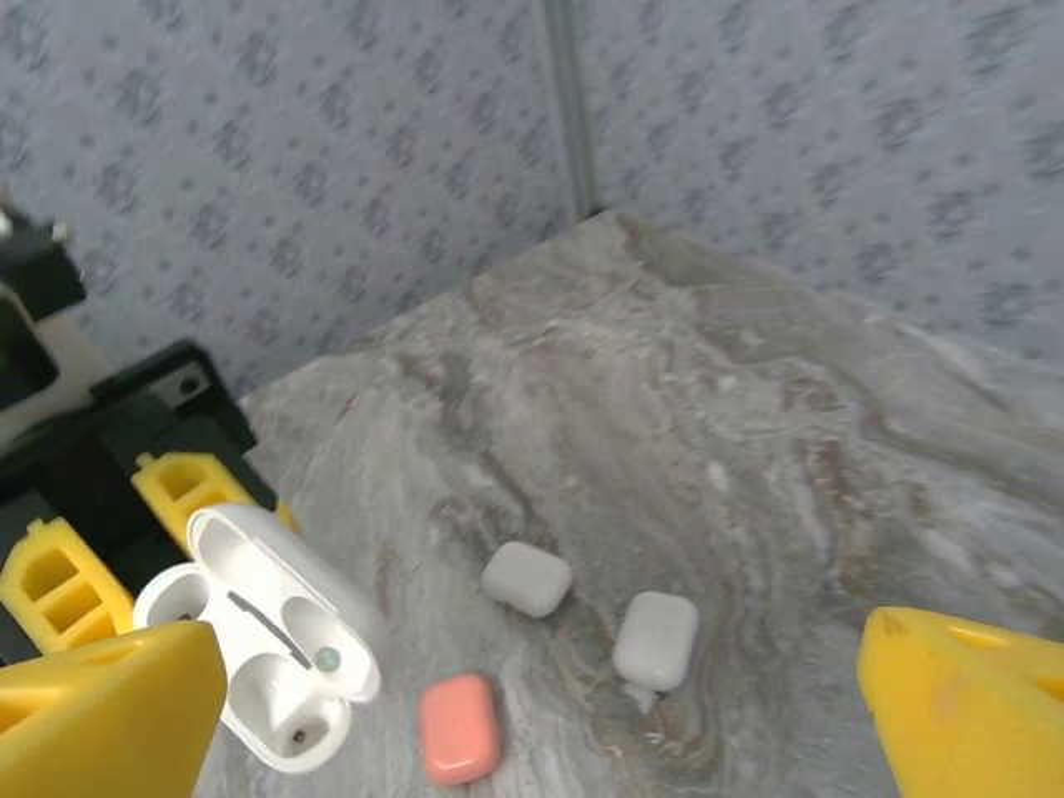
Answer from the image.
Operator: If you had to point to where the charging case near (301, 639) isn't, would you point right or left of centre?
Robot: right
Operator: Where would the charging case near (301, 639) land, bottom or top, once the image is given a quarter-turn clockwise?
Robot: top
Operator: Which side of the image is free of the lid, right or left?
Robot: right
